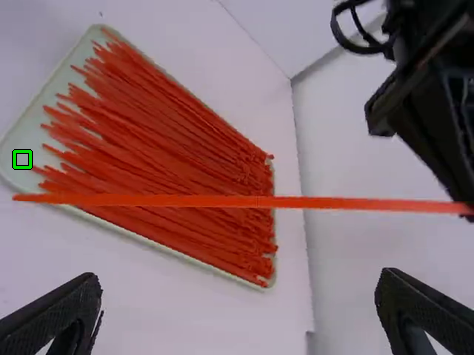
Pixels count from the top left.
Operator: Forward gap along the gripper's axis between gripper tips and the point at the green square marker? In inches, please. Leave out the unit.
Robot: 6.5
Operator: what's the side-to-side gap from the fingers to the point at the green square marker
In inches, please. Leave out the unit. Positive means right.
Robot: -7.5
